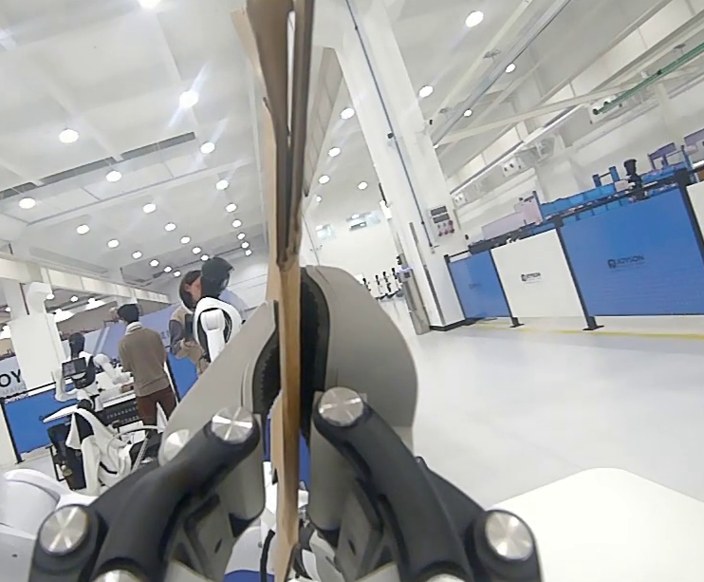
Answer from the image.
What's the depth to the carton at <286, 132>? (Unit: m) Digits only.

0.092

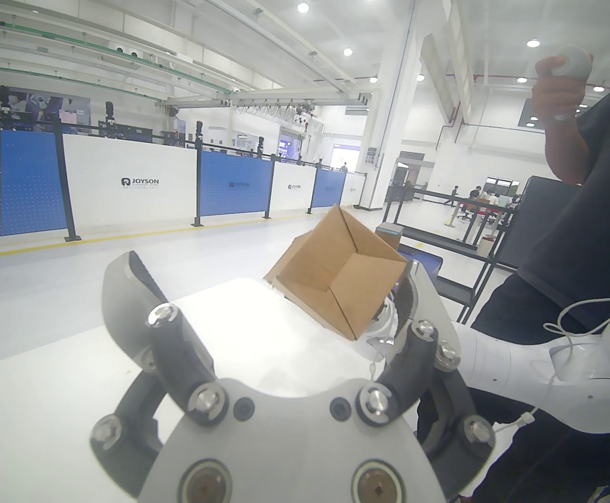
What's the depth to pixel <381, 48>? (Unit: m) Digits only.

5.226

